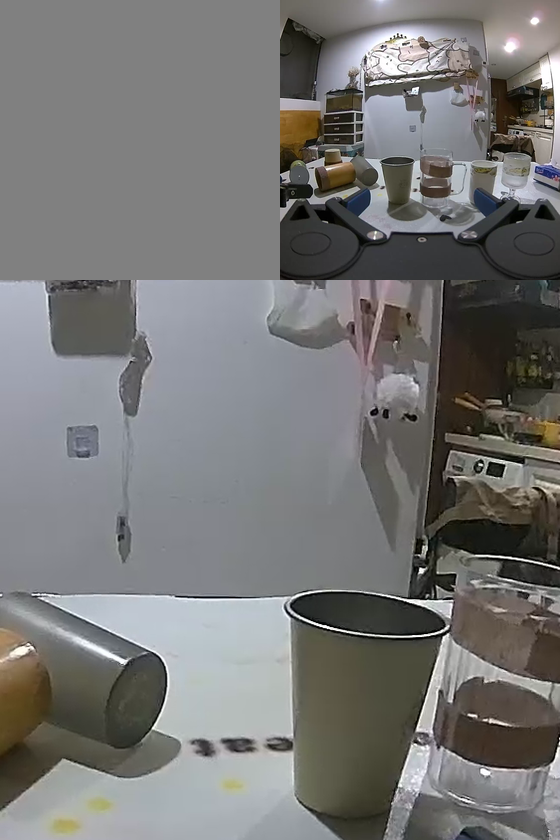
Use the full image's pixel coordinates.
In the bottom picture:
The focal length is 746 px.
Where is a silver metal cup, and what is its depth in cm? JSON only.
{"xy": [74, 666], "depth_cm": 40.6}
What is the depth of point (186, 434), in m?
1.256
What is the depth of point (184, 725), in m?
0.461
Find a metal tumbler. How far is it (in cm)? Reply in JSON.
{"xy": [360, 701], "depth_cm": 33.6}
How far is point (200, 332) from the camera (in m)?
1.199
